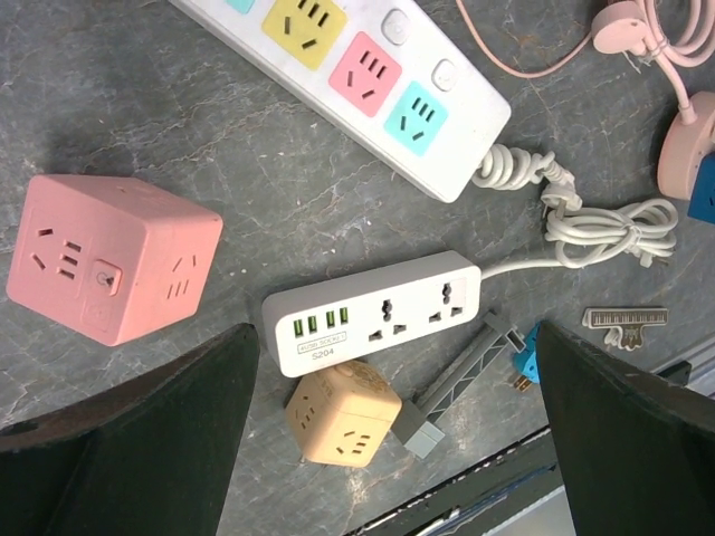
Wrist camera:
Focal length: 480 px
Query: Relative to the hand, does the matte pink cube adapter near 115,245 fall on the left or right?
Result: Left.
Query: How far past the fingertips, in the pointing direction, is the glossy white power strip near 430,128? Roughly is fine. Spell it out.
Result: Eighteen centimetres.
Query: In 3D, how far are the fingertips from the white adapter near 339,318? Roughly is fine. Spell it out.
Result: Seventeen centimetres.
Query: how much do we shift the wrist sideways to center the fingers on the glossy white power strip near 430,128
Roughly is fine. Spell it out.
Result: Two centimetres right.
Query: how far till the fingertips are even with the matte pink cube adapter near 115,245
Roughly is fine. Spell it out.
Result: Five centimetres.
